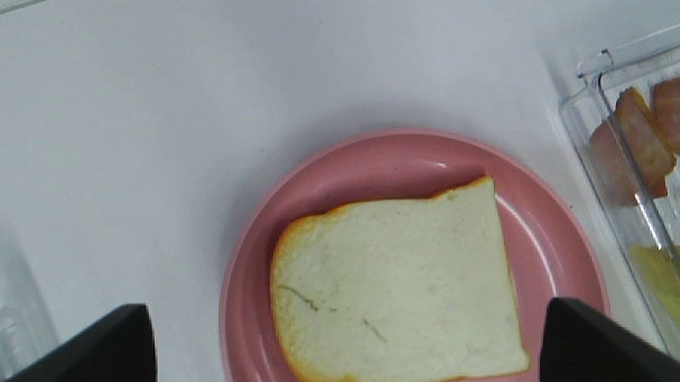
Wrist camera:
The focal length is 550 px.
Prompt: Right or left: which way to slide the gripper toward the bread near x=392, y=292?
Response: Right.

Prompt: How far past the fingertips, in the pointing direction, is the bread near x=392, y=292?
Response: 15.7 cm.

